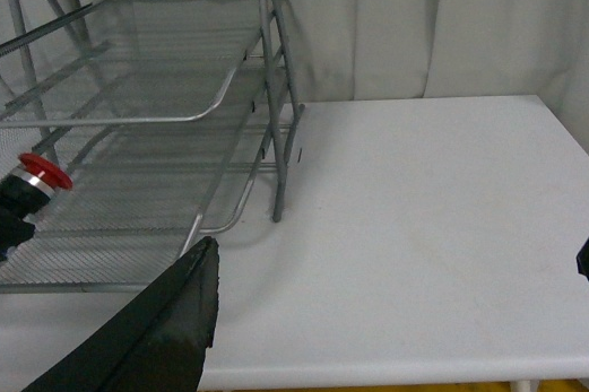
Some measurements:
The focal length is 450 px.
teleop check: sideways distance from claw to the button located at (41, 174), in centimeters? Roughly is fine. Format: JSON Use signs: + is right.
Answer:
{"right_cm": -25}
Could you estimate how far the button located at (41, 174) is from the camera, in centimeters? Roughly is fine. Format: JSON
Answer:
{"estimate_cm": 35}
